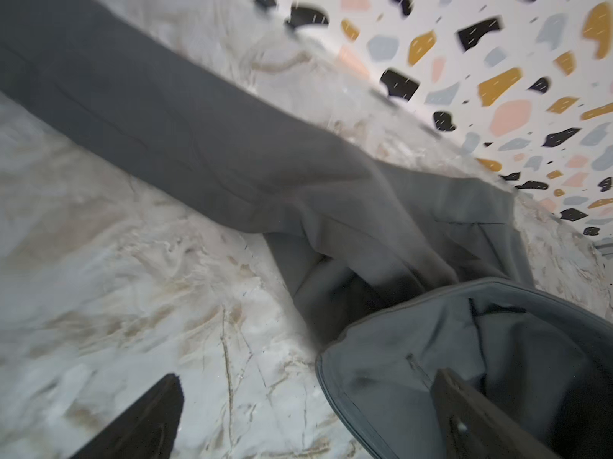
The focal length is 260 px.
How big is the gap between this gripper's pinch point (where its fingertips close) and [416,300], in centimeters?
11.8

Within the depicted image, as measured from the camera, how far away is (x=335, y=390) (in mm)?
189

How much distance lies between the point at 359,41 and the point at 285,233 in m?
0.267

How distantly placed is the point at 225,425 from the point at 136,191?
0.171 metres

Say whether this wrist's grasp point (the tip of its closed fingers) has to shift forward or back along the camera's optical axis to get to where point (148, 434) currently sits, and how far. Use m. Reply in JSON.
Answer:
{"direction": "back", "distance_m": 0.021}

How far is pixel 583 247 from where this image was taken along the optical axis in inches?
21.48

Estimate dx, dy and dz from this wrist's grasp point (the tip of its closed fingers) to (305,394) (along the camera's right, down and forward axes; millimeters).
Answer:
(0, 73, 116)

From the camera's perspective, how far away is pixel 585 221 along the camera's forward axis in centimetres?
56.2

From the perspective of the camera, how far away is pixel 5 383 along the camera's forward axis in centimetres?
13.7

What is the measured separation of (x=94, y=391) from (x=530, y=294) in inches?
11.58

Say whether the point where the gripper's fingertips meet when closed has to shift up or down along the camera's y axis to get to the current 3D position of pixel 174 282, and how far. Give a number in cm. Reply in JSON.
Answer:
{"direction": "up", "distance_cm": 1.9}

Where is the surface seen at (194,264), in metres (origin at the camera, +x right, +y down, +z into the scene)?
(-0.086, 0.026, 0.196)

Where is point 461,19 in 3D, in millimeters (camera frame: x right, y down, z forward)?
(175, -221, 302)

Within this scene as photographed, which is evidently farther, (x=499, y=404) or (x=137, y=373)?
(x=499, y=404)

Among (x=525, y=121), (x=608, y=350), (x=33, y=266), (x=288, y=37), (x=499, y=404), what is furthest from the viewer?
(x=525, y=121)

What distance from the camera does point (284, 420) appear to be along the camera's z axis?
195 mm

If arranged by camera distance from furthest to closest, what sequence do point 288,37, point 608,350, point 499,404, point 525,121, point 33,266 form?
1. point 525,121
2. point 288,37
3. point 499,404
4. point 608,350
5. point 33,266

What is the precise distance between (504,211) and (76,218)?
438 mm

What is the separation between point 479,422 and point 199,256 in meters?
0.187

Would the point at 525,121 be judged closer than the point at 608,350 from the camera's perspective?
No

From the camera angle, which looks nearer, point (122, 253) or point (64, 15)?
point (122, 253)

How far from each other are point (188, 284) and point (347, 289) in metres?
0.125

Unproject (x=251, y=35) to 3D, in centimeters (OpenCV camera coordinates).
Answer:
(-5.8, -19.0, 28.1)

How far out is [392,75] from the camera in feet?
1.210

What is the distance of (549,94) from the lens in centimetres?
35.5

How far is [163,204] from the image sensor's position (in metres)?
0.197

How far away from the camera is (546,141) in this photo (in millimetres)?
415
